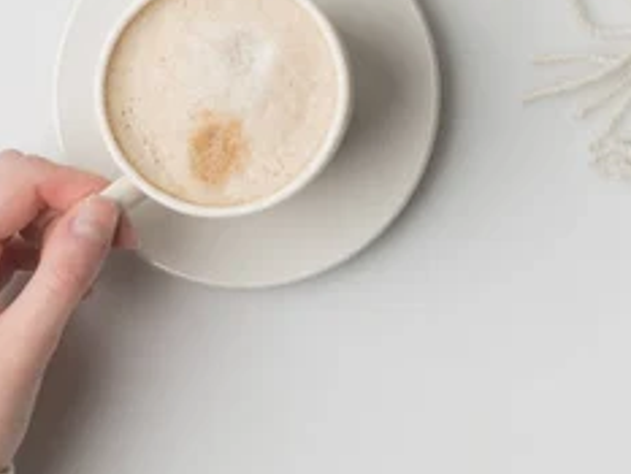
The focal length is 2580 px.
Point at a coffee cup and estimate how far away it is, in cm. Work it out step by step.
Location: (220, 93)
Edges: (104, 190), (326, 17)
Apparent span = sqrt((326 - 104)^2 + (190 - 17)^2) = 281 px
Physical span: about 10.4 cm
Depth = focal length * physical span / apparent span = 2580 * 10.4 / 281 = 95.5 cm
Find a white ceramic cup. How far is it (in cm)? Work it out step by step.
Location: (320, 155)
Edges: (101, 193), (337, 31)
Apparent span = sqrt((337 - 101)^2 + (193 - 31)^2) = 286 px
Physical span: about 10.8 cm
Depth = focal length * physical span / apparent span = 2580 * 10.8 / 286 = 97.4 cm
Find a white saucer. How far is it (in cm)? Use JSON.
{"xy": [375, 82], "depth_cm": 100.9}
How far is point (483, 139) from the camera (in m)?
1.024
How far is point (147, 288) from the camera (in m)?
1.020
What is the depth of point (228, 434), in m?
1.019
